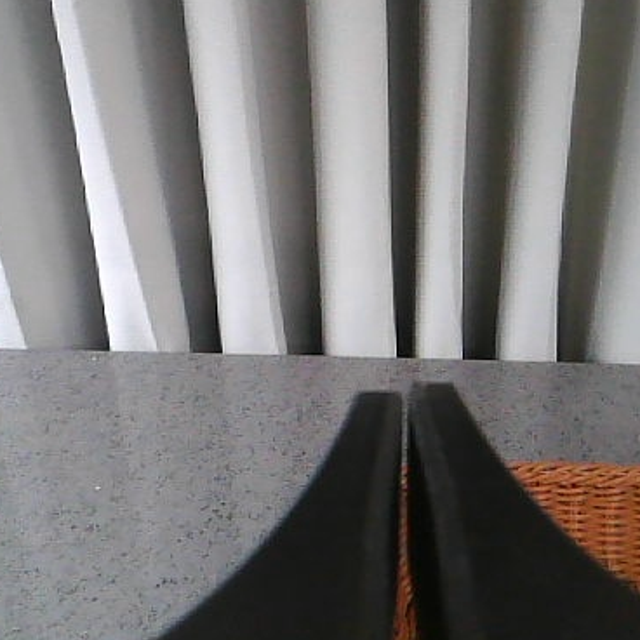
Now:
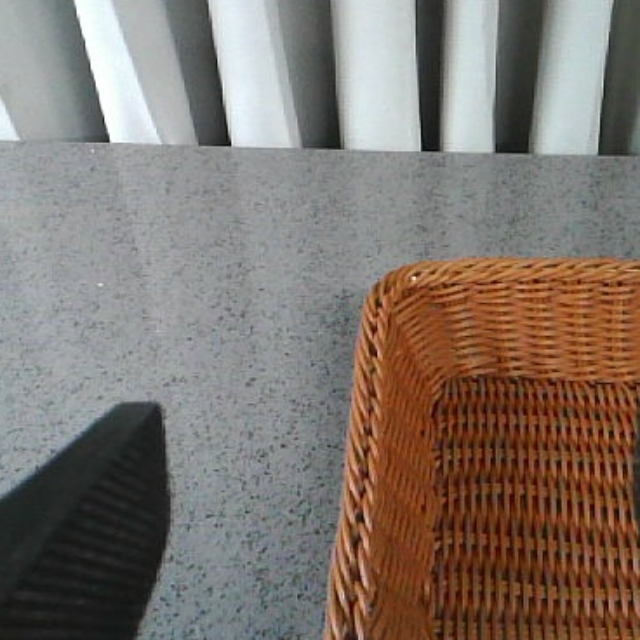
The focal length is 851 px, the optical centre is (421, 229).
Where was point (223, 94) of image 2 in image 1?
[218, 306]
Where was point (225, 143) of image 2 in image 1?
[217, 350]
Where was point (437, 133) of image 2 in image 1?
[411, 339]
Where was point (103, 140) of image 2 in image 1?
[104, 347]
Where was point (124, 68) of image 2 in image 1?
[131, 284]
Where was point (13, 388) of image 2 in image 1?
[12, 590]
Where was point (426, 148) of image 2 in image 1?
[402, 354]
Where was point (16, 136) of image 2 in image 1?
[24, 345]
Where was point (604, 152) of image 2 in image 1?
[562, 358]
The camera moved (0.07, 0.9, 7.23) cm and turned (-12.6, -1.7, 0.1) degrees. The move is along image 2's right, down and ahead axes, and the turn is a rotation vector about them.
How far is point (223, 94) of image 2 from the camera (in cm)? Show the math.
In image 1: (218, 306)
Lens distortion: small
Without the rotation = (218, 306) rotated by (12.6, 1.7, -0.1) degrees = (244, 118)
Parallax in y = 118 − 94 = 24 px
Pixels from centre = 118 − 229 = -111 px
Depth = (focal length × move down − pixels from centre × move ahead) / parallax = (851 × 0.9 − (-111) × 7.23) / 24 = (765.9 − (-802.53)) / 24 = 1568.43 / 24 = 65.4 cm
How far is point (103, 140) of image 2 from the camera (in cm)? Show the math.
In image 1: (104, 347)
Lens distortion: small
Without the rotation = (104, 347) rotated by (12.6, 1.7, -0.1) degrees = (134, 159)
Parallax in x = 134 − 103 = 31 px
Pixels from centre = 134 − 421 = -287 px
Depth = (focal length × move right − pixels from centre × move ahead) / parallax = (851 × 0.07 − (-287) × 7.23) / 31 = (59.57 − (-2075.01)) / 31 = 2134.58 / 31 = 68.9 cm
